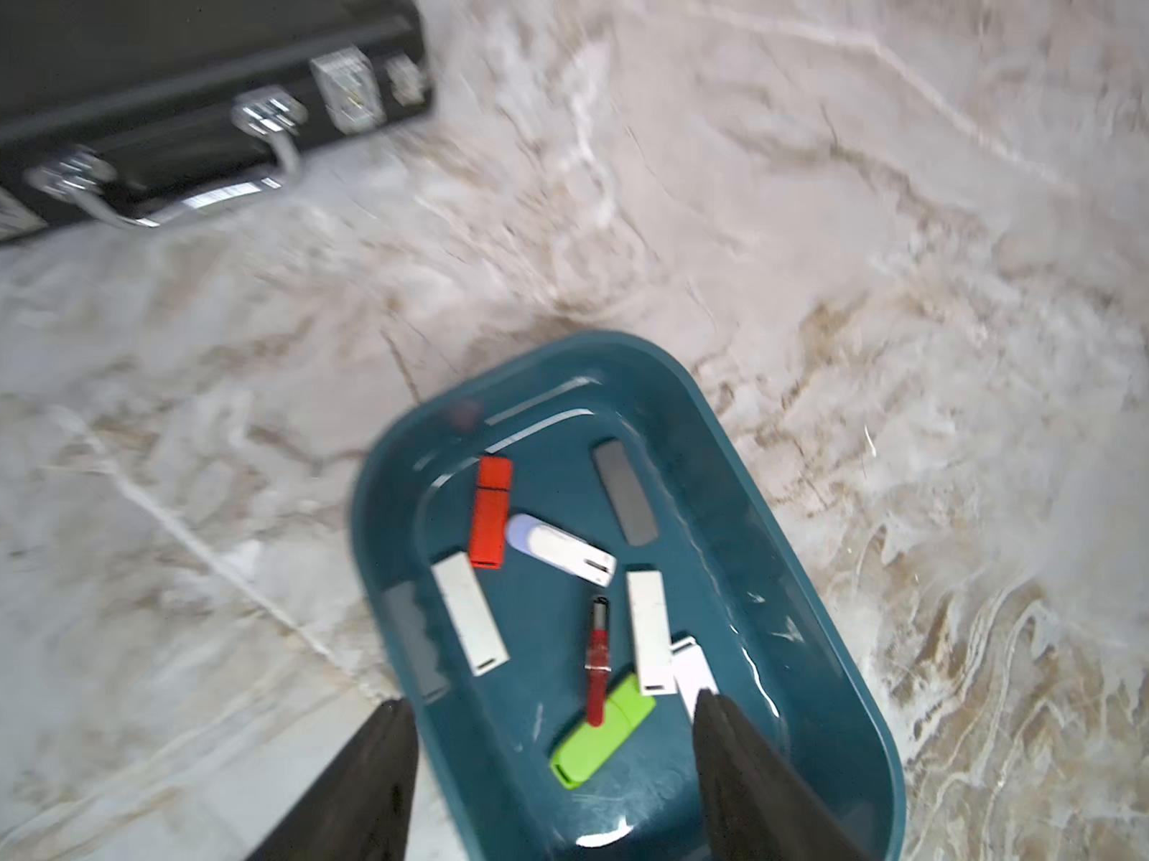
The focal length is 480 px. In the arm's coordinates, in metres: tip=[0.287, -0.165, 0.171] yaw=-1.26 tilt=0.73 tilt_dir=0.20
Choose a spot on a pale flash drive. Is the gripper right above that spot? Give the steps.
Pale flash drive: pixel (533, 536)
Spot straight below the gripper: (528, 628)
Offset right in the picture ≈ 0.001 m
Offset up in the picture ≈ 0.043 m
Picture right, in the arm's axes = (cos(yaw), sin(yaw)) = (cos(-1.26), sin(-1.26)) = (0.306, -0.952)
Picture up, in the arm's axes = (-sin(yaw), cos(yaw)) = (0.952, 0.306)
Move = offset right · picture right + offset up · picture up = 0.001 · (0.306, -0.952) + 0.043 · (0.952, 0.306) = (0.041, 0.012) m
Target = tip + move = (0.287, -0.165) + (0.041, 0.012) = (0.328, -0.153) m
Distance to move = √(0.041² + 0.012²) = 0.043 m
Lined up (within 0.02 m)? 0.043 ≥ 0.02, so no
